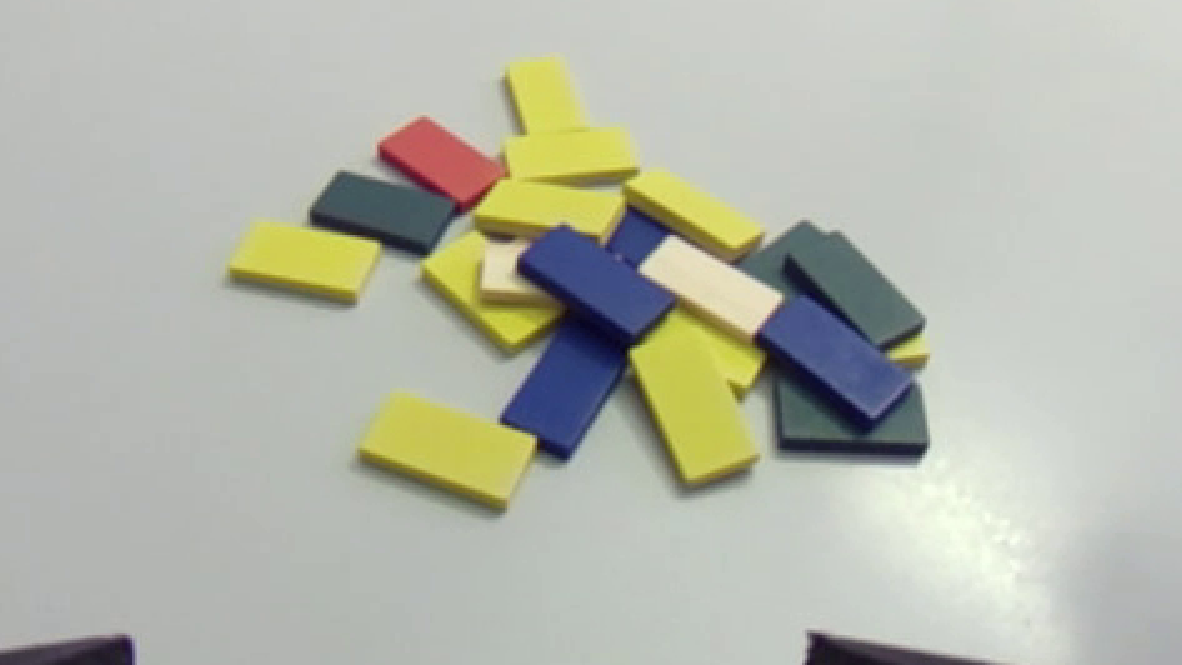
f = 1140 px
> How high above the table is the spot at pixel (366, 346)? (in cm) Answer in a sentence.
The spot at pixel (366, 346) is 0.0cm above the table.
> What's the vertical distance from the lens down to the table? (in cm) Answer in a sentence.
The lens's height over the table is 24.8cm.
